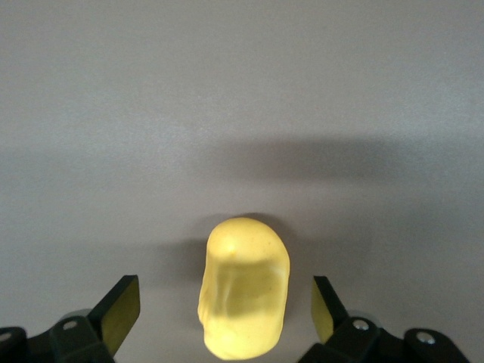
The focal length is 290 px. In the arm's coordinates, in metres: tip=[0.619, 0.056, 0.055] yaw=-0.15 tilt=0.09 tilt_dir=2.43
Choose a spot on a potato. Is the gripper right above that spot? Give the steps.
Potato: at (243, 287)
Where the gripper would land: (226, 293)
Error right in the image: about 0.009 m
Error up in the image: about 0.004 m
Image right, in the arm's axes = (cos(yaw), sin(yaw)) = (cos(-0.15), sin(-0.15)) = (0.989, -0.149)
Image up, in the arm's axes = (-sin(yaw), cos(yaw)) = (0.149, 0.989)
Move = error right * image right + error up * image up = 0.009 * (0.989, -0.149) + 0.004 * (0.149, 0.989) = (0.009, 0.003) m
Goal = tip + move = (0.619, 0.056) + (0.009, 0.003) = (0.628, 0.059) m
Length of the move = sqrt(0.009^2 + 0.003^2) = 0.009 m
Lined up (within 0.02 m)? 0.009 < 0.02, so yes
